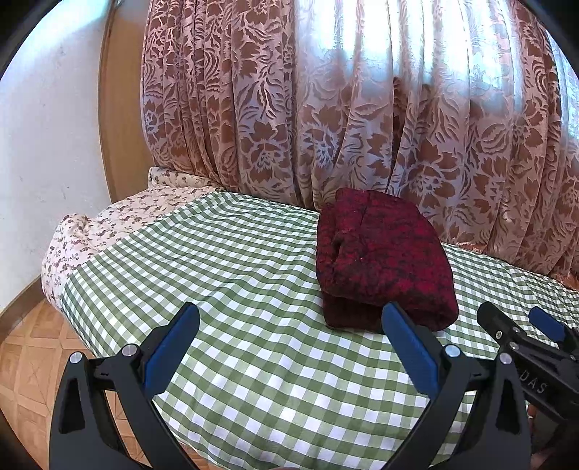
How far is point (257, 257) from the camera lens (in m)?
0.407

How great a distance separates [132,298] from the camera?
28.4cm

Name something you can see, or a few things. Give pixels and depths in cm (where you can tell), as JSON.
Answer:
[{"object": "floral quilt", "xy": [109, 224], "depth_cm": 50.5}, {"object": "wood-patterned floor", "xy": [29, 362]}, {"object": "single dark red patterned garment", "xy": [380, 260], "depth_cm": 23.7}]

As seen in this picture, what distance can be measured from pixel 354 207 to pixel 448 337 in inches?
9.70

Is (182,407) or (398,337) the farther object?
(182,407)

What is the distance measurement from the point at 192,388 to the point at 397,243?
0.304 meters

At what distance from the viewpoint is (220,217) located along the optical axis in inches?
21.08

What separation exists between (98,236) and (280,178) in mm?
544

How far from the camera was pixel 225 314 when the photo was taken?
28.7cm

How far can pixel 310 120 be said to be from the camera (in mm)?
440

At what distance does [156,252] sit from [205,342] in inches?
10.39

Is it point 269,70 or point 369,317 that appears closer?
point 369,317

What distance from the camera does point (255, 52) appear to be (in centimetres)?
38.9

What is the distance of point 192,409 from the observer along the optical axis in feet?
0.546

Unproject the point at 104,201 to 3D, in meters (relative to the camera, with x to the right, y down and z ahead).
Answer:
(-1.334, -0.294, 1.182)

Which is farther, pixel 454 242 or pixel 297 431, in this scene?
pixel 454 242

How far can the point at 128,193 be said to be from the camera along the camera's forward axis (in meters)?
1.209

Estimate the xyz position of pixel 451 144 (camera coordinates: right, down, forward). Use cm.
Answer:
(35.6, -21.4, 35.8)
